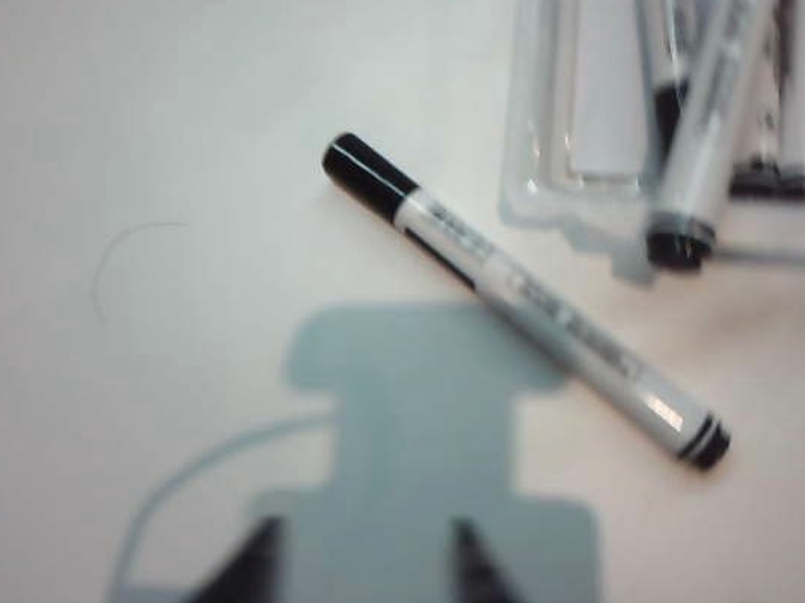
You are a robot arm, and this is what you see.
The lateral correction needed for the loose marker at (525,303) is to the right.
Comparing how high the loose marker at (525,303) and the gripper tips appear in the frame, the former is higher.
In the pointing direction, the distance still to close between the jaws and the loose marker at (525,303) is 4.0 in.
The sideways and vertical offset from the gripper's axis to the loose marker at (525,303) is 1.4 in to the right and 0.9 in down.
